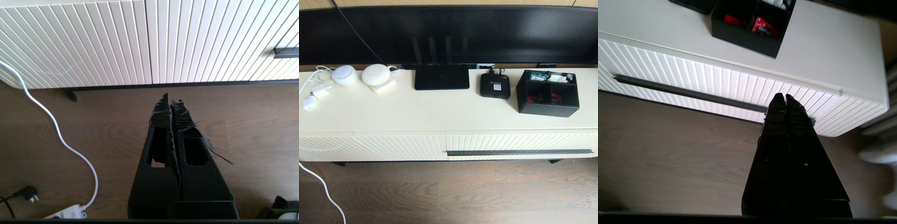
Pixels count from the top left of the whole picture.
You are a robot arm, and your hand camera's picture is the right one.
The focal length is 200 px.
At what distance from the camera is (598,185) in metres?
0.73

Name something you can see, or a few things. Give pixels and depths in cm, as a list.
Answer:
- long dark bar handle (690, 92): 60.3 cm

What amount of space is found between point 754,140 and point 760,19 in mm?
506

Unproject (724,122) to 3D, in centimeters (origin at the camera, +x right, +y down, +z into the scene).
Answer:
(-9.6, 4.5, 86.2)

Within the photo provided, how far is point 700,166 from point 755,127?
0.897 feet

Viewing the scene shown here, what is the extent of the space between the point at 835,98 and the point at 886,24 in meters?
0.43

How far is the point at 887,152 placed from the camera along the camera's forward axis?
2.475 ft

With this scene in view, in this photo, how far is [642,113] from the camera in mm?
846

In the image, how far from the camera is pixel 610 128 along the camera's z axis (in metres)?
0.81

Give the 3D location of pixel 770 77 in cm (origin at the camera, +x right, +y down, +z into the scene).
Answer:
(5.6, -8.2, 47.7)

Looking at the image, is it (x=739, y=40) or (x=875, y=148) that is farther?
(x=875, y=148)

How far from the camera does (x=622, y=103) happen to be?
854 millimetres

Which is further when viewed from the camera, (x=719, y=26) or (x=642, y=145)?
(x=642, y=145)

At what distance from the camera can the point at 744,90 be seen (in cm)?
54.7

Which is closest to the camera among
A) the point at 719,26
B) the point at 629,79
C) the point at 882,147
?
the point at 719,26

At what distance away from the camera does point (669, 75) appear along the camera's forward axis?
547mm

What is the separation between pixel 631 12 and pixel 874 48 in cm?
64.8

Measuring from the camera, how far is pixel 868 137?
91.6cm
